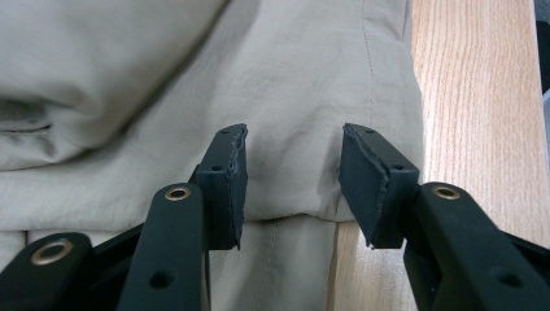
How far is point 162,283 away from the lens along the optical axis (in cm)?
5.1

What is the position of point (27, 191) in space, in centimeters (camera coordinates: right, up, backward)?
(-9.6, -1.4, -10.9)

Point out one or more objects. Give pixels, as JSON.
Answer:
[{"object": "folded hem", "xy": [286, 214]}]

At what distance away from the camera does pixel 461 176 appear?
0.110m

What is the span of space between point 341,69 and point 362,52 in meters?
0.012

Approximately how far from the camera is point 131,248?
0.067 m

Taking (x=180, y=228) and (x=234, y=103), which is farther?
(x=234, y=103)

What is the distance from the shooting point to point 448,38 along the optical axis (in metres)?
0.137

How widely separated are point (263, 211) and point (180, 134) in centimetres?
4.7

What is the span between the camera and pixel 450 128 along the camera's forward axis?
11.8cm

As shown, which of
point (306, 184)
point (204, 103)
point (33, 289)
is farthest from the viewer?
point (204, 103)

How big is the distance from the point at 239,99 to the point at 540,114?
130 mm

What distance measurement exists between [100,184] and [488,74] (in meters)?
0.174

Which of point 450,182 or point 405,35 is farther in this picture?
point 405,35

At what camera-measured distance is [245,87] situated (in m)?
0.126

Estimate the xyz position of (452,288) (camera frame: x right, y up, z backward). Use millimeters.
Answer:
(34, -25, -53)

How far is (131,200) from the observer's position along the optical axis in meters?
0.103

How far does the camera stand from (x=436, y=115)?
0.121 m
